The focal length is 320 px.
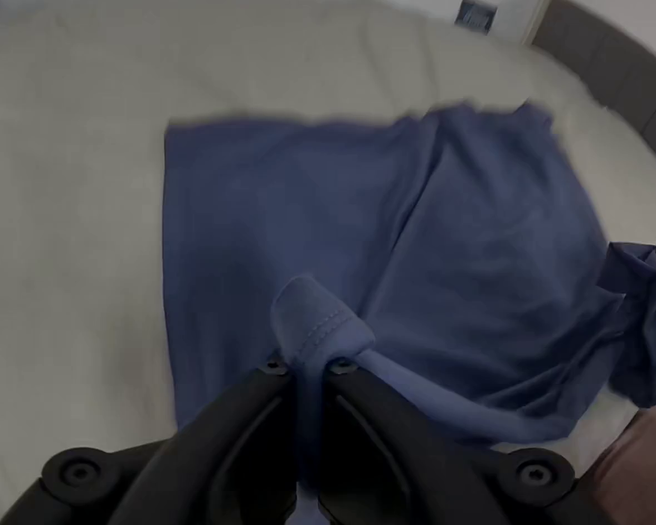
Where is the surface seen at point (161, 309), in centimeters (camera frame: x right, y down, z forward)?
(-9.8, 3.1, 17.3)

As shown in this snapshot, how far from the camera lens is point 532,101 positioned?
45.2 cm

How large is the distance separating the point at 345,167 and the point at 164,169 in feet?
0.49

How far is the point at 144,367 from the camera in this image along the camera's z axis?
0.508 feet

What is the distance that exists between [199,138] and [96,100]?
0.14 meters

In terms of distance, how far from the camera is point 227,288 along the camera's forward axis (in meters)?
0.19

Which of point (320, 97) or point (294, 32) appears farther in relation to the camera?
point (294, 32)

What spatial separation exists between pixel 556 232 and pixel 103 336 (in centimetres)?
39.2

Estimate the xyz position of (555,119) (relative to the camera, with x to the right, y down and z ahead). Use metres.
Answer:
(0.419, -0.233, 0.439)

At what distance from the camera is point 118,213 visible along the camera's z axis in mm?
193

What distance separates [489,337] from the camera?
8.11 inches

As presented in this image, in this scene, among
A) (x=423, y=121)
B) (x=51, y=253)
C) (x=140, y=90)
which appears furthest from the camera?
(x=423, y=121)

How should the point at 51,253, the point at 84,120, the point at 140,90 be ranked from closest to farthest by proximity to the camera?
1. the point at 51,253
2. the point at 84,120
3. the point at 140,90

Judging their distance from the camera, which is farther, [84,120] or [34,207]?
[84,120]

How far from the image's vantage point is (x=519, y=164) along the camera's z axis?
0.31 meters

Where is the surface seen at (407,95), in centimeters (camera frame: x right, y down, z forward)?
(10.3, -20.3, 35.0)

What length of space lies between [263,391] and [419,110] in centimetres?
35.6

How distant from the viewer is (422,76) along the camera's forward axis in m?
0.39

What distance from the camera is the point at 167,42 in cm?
30.9

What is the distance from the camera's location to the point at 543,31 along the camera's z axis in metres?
0.84

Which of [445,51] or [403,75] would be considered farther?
[445,51]

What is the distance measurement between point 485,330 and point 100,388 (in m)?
0.25
